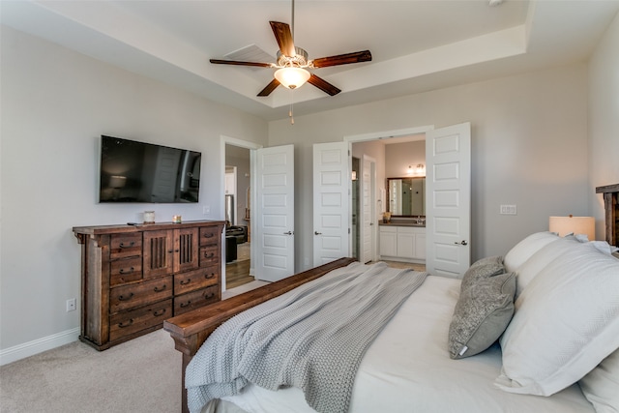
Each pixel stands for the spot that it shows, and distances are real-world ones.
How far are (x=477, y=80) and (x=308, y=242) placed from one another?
326 centimetres

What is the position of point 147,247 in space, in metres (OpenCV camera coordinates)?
(-1.63, 0.41, 2.91)

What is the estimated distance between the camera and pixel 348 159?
14.4 feet

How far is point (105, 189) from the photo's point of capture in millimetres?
2941

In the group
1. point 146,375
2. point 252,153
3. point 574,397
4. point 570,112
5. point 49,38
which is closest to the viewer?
point 574,397

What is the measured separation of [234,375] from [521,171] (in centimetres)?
365

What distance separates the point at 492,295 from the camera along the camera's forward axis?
130 centimetres

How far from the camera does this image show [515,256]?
194 cm

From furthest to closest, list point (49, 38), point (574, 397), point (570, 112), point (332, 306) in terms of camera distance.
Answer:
point (570, 112) > point (49, 38) > point (332, 306) > point (574, 397)

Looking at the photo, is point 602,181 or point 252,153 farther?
point 252,153

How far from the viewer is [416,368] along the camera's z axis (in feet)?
3.72

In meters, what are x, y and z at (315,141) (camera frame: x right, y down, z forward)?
(0.10, -1.08, 4.82)

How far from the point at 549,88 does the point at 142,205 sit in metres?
4.77

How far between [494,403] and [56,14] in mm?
3651

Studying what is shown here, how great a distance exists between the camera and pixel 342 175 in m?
4.36

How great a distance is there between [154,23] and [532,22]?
3.41 metres

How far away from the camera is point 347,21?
279cm

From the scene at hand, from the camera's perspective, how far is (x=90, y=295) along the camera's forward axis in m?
2.73

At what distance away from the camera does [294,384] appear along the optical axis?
116 centimetres

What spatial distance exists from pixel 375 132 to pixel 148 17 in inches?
119

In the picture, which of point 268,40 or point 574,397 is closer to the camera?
point 574,397

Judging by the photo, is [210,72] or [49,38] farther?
[210,72]

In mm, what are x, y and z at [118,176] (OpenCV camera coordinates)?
(-1994, -313, 3023)
